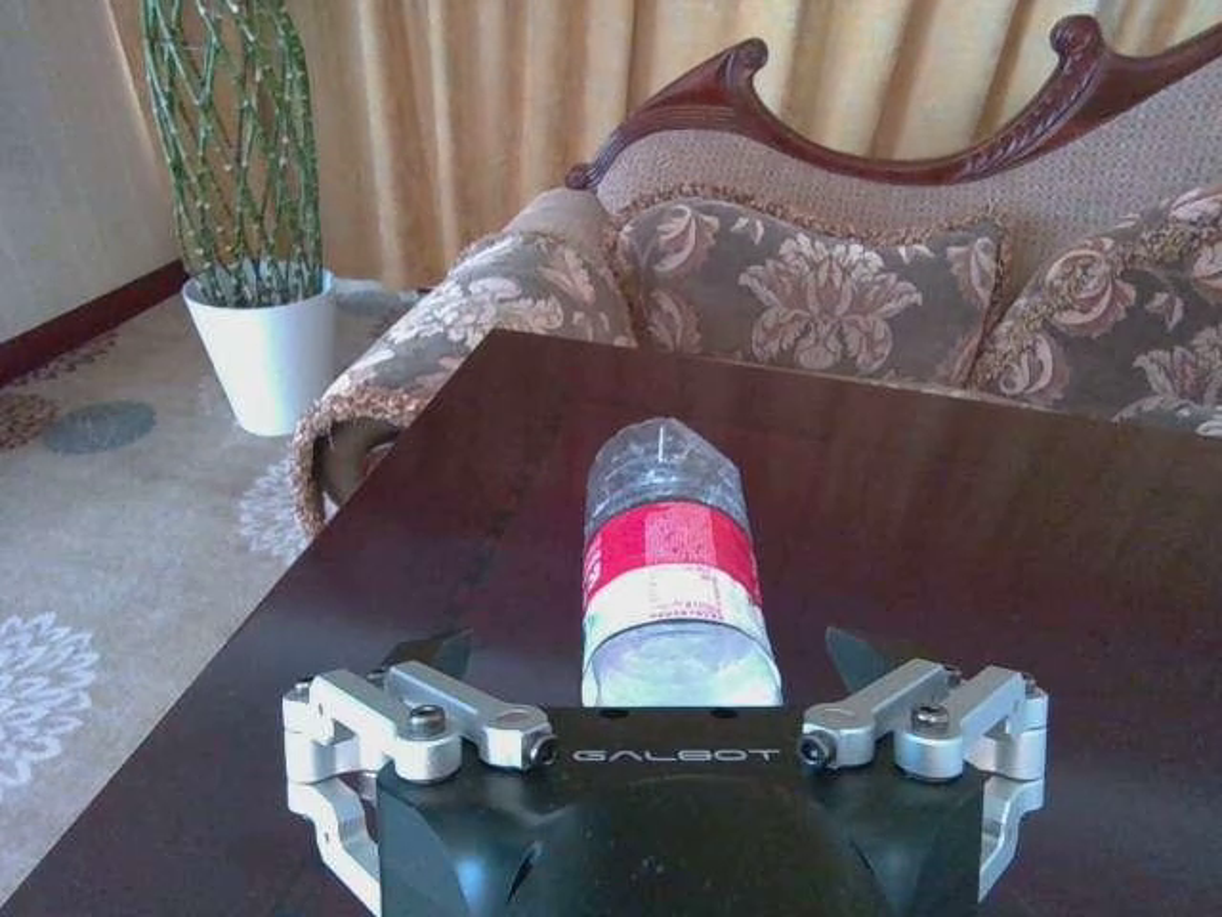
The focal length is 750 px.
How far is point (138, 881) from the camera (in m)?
0.210
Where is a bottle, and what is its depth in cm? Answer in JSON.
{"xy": [676, 639], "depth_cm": 21.9}
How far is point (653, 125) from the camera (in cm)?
148.1
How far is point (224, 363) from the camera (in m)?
1.718
